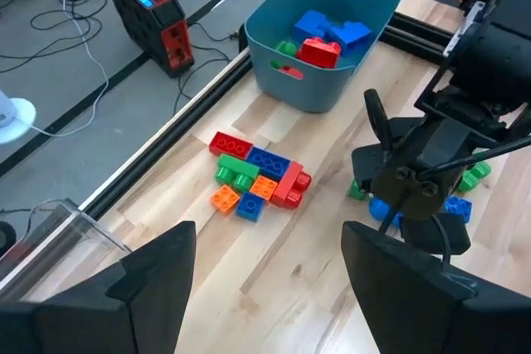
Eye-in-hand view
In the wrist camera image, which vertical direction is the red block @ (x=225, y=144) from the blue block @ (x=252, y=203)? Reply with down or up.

up

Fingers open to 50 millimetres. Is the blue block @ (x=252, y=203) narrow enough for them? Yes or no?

yes

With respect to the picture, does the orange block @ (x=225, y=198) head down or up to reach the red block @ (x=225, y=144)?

up

